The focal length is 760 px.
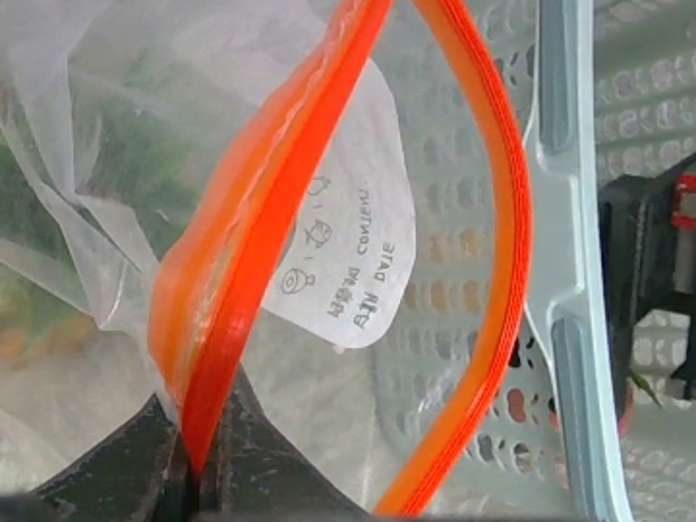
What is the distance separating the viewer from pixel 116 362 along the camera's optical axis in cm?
34.2

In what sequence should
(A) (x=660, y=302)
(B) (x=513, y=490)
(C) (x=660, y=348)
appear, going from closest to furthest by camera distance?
(A) (x=660, y=302) → (B) (x=513, y=490) → (C) (x=660, y=348)

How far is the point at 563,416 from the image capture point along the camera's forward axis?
0.289m

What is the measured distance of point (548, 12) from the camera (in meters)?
0.274

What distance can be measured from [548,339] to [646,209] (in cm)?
5.7

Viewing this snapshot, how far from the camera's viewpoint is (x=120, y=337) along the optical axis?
343 millimetres

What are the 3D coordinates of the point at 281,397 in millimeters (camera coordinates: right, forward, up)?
(-35, 388, -70)

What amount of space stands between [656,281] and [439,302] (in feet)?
0.383

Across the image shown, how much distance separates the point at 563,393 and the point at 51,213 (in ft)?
0.726

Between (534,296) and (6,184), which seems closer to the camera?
(534,296)

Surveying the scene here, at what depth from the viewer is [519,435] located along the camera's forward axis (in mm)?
341

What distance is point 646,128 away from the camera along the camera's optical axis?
0.467 meters

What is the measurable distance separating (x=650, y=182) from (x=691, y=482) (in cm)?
20.8

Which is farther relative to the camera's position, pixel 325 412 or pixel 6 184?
pixel 325 412

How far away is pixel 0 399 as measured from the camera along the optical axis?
0.312 m

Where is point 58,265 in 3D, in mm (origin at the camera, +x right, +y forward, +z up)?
(-129, 325, -2)

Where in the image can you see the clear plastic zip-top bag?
(267, 225)

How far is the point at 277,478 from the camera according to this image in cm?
8.7
